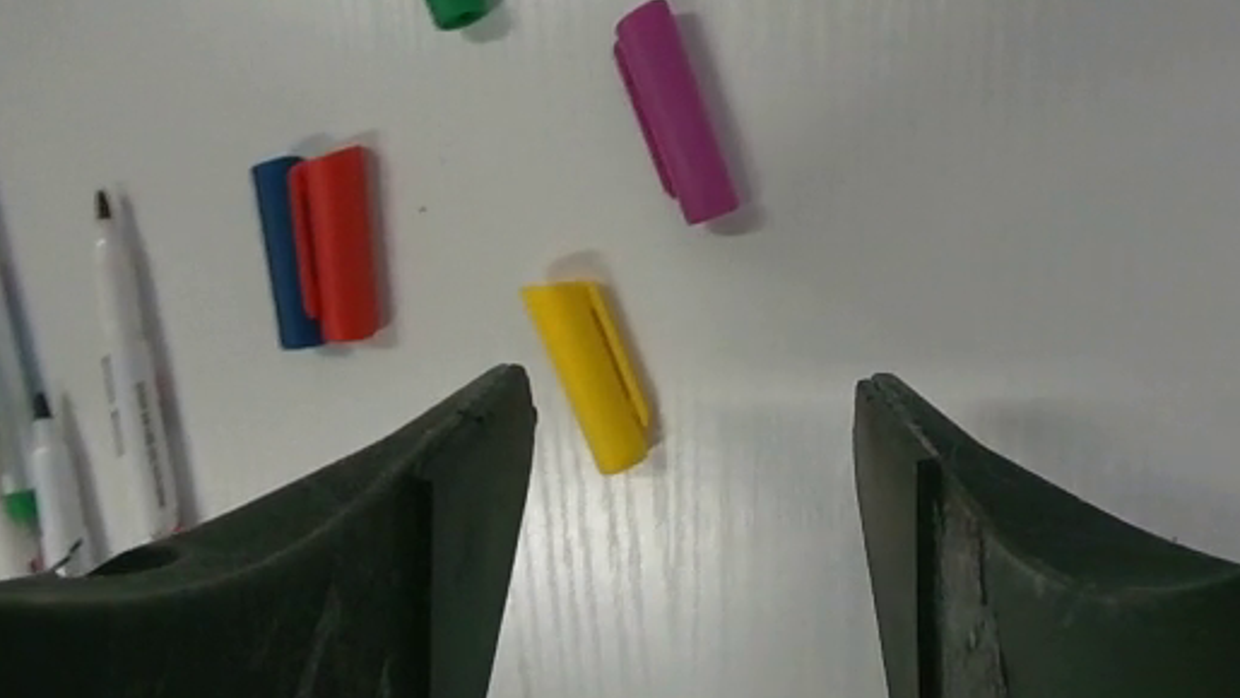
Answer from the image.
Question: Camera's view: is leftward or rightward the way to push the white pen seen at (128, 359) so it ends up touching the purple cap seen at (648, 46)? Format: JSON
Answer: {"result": "rightward"}

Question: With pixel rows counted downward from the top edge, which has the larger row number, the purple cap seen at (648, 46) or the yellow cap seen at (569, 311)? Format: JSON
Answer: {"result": "the yellow cap"}

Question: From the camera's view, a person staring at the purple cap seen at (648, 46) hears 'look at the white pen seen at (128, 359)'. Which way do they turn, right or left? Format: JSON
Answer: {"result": "left"}

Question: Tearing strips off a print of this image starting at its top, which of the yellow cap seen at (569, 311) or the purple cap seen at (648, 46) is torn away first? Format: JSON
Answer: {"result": "the purple cap"}

